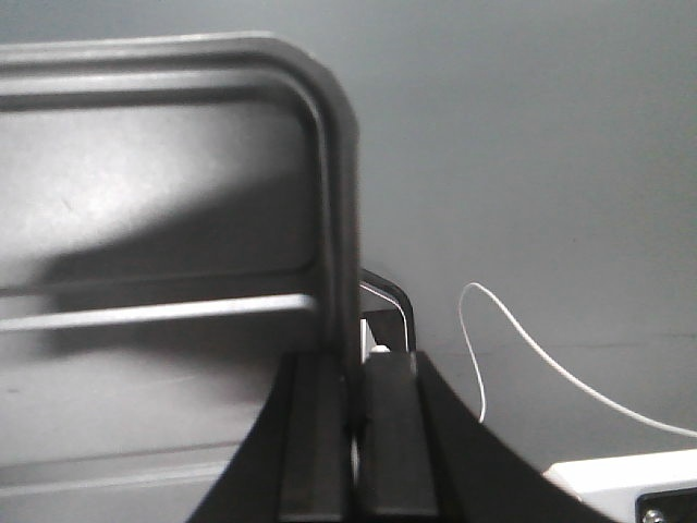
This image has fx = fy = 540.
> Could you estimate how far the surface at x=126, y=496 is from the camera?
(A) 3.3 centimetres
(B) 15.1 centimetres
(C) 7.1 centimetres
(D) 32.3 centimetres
(B)
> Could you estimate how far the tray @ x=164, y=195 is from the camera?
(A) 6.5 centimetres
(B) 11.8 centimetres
(B)
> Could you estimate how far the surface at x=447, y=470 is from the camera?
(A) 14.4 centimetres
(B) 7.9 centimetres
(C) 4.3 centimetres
(B)
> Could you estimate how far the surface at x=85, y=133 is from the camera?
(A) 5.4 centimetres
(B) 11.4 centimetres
(B)
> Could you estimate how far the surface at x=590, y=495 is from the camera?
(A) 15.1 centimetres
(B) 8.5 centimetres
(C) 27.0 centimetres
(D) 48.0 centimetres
(D)
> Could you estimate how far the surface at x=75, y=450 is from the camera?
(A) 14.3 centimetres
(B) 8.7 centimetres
(A)
